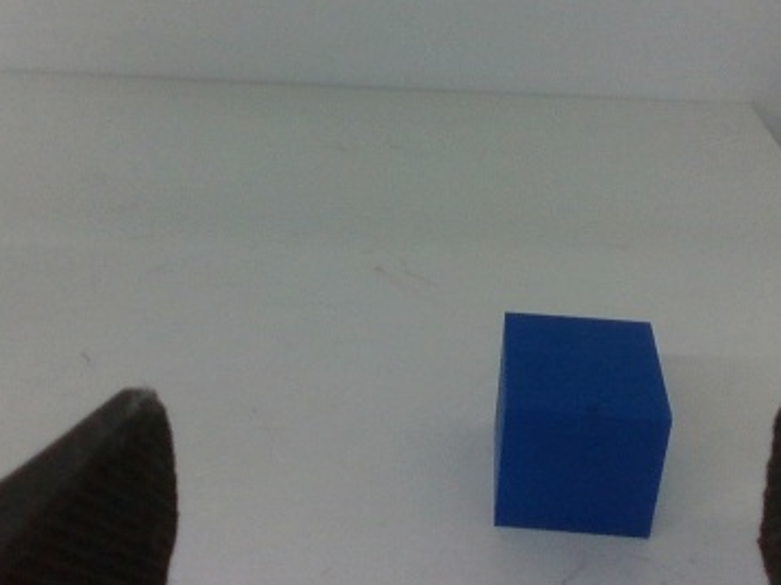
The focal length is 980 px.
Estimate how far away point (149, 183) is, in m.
0.516
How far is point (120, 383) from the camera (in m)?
0.371
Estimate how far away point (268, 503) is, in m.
0.321
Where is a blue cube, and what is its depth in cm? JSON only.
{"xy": [581, 418], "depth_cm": 28.7}
